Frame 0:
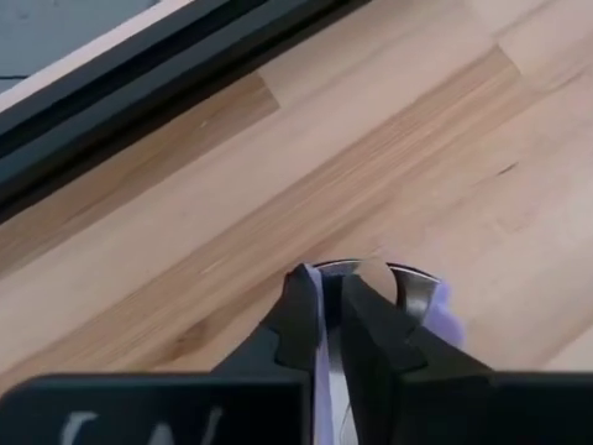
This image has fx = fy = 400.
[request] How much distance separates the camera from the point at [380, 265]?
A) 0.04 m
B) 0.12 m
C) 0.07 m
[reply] B)
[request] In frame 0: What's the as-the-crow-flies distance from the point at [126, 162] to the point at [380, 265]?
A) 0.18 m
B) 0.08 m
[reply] B)
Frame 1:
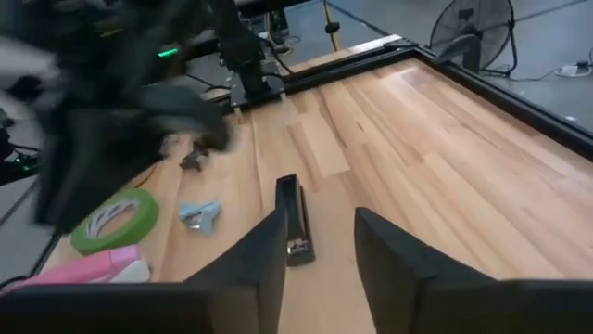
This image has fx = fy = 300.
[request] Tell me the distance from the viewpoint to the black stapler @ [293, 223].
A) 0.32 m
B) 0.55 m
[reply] A)
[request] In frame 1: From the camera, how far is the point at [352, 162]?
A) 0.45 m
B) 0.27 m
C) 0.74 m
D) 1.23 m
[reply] A)
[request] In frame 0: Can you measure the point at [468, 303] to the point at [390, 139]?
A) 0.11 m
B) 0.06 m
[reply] B)
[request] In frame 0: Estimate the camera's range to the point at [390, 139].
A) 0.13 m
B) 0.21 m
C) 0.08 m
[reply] A)
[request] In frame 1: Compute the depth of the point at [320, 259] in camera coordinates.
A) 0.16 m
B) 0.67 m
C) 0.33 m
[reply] C)
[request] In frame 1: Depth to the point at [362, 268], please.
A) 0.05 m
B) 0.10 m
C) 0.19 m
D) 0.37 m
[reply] B)
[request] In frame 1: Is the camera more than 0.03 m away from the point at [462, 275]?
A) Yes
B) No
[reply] A)
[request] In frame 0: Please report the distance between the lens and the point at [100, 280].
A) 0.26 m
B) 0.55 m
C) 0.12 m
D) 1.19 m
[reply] C)
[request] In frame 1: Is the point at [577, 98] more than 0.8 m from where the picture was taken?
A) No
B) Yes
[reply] B)
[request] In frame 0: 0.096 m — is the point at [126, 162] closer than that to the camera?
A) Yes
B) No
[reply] B)
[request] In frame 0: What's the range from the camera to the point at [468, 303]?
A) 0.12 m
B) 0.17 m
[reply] A)
